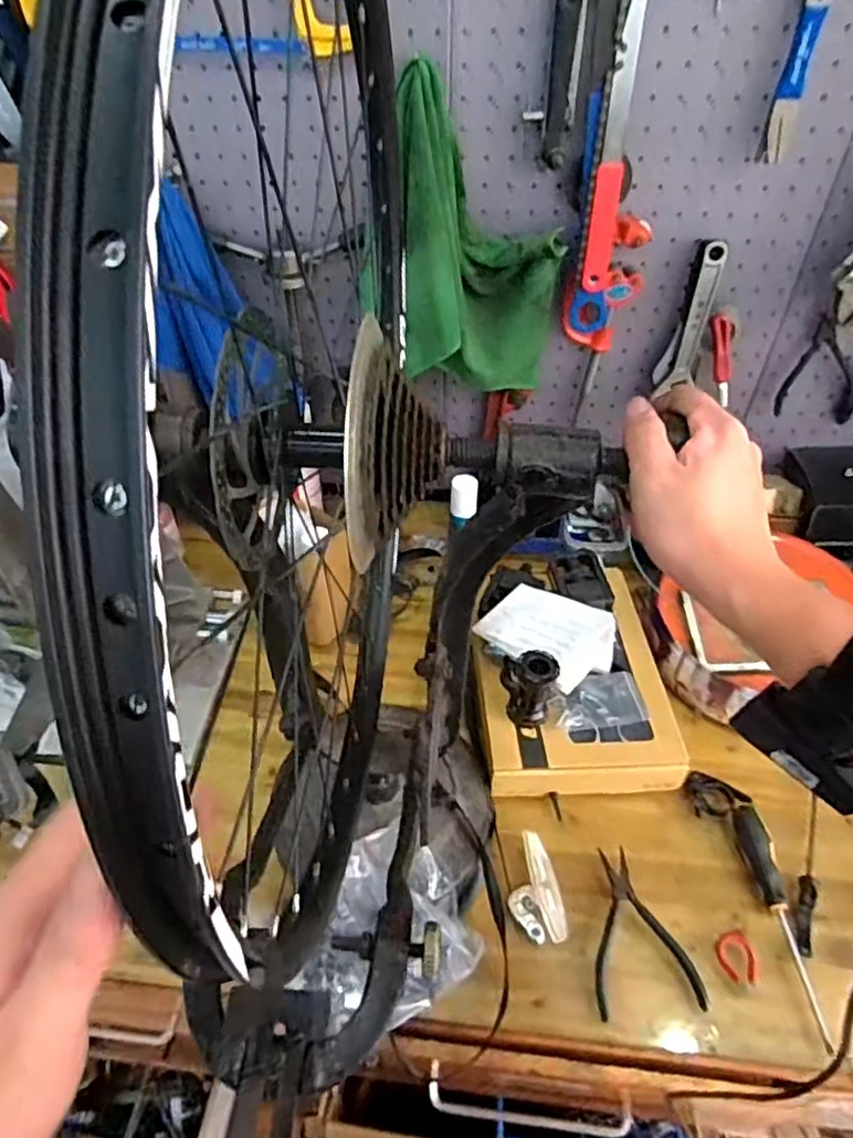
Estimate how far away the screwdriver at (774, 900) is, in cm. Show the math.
Opposite edges: (744, 803), (827, 1054)
Actual size across the line of sight ~ 26.4 cm
Size in pixels = sqrt((827 - 744)**2 + (1054 - 803)**2) = 264 px
Focal length ~ 680 px
Distance from the camera = focal length * actual size / size in pixels = 680 * 26.4 / 264 = 68.0 cm
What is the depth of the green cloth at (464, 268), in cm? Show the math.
Opposite edges: (427, 58), (440, 370)
Actual size across the line of sight ~ 38.0 cm
Size in pixels = sqrt((440 - 427)**2 + (370 - 58)**2) = 312 px
Distance from the camera = focal length * actual size / size in pixels = 680 * 38.0 / 312 = 82.8 cm
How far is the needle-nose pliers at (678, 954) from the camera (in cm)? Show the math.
Opposite edges: (599, 850), (708, 1010)
Actual size across the line of sight ~ 19.5 cm
Size in pixels = sqrt((708 - 599)**2 + (1010 - 850)**2) = 194 px
Distance from the camera = focal length * actual size / size in pixels = 680 * 19.5 / 194 = 68.4 cm
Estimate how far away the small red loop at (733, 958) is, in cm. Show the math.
Opposite edges: (726, 931), (753, 986)
Actual size across the line of sight ~ 6.0 cm
Size in pixels = sqrt((753 - 726)**2 + (986 - 931)**2) = 61 px
Distance from the camera = focal length * actual size / size in pixels = 680 * 6.0 / 61 = 66.9 cm
